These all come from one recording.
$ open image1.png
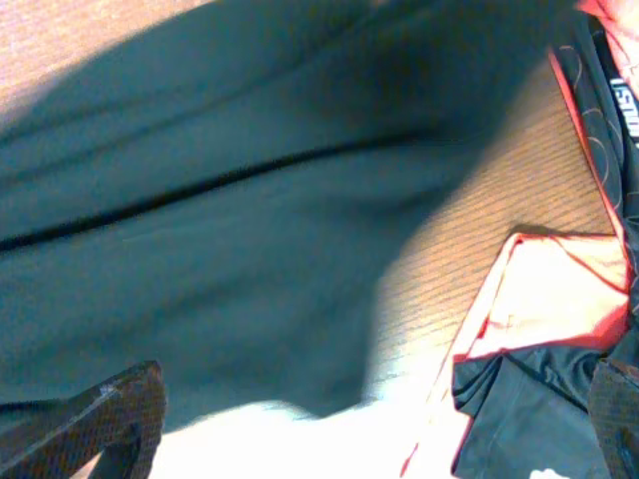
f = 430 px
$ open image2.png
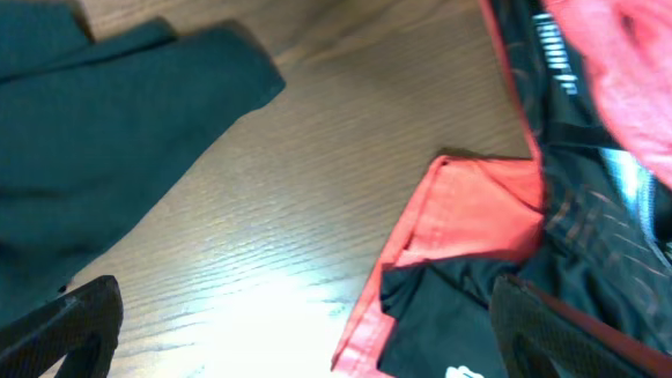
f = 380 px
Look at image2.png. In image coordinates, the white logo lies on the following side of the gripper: right.
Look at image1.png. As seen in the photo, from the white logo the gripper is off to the left.
